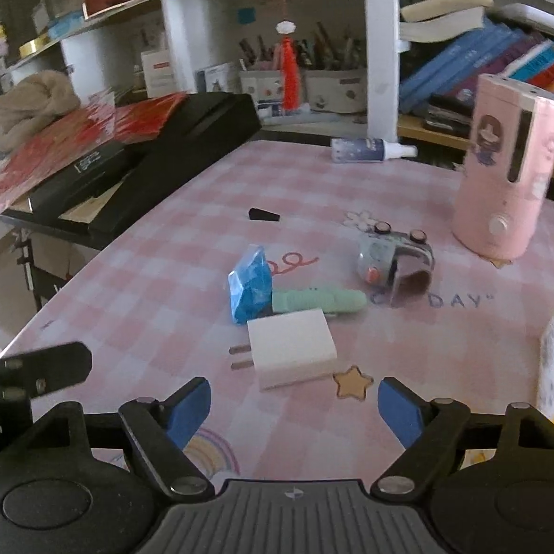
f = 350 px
For a viewer looking at a mirror reflection of this photo, which item sits on the left-hand side, the white charger or the pink humidifier?
[1] the pink humidifier [2] the white charger
1
If I poke the pink humidifier on its right side, will it slide toward the centre of the photo?
[1] no [2] yes
2
